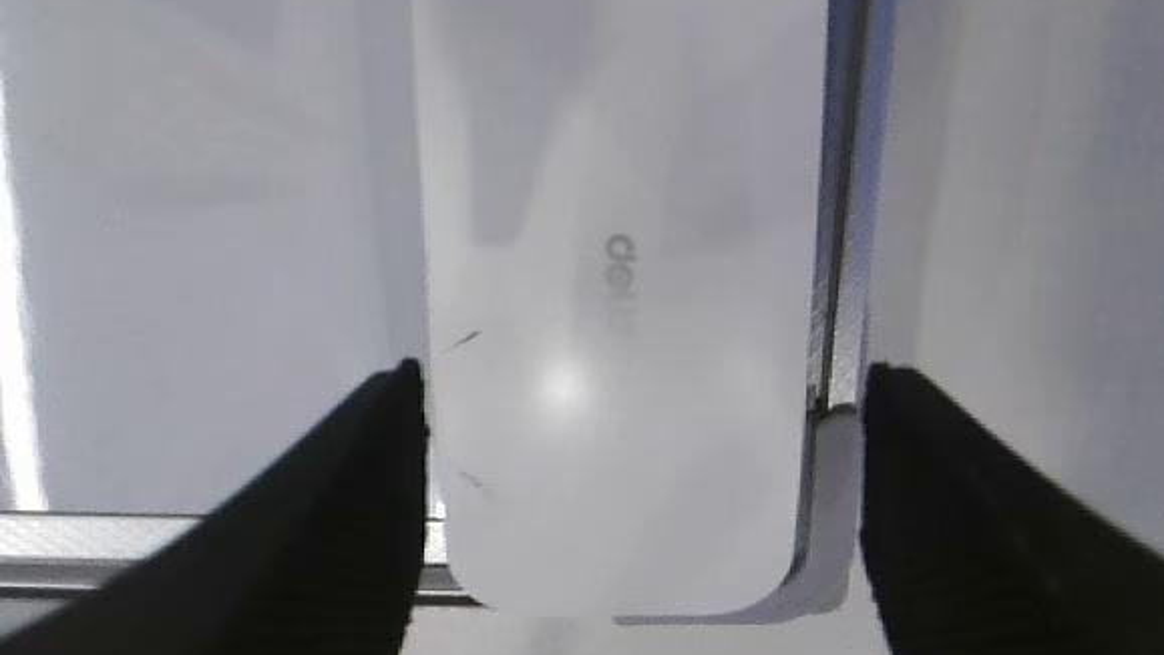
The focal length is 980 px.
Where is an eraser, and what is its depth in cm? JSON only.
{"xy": [614, 224], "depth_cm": 15.3}
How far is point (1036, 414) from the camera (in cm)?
21.0
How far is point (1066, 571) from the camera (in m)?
0.077
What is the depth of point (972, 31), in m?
0.183
